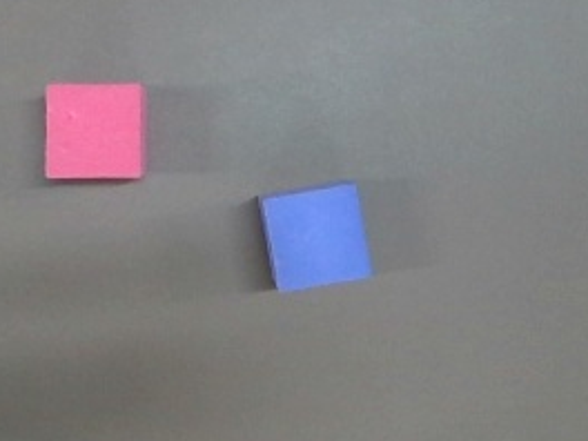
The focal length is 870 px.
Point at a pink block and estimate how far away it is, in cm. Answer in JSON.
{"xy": [94, 119], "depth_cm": 53.8}
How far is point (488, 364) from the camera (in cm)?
60.0
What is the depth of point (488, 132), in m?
0.597
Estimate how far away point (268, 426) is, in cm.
60.1
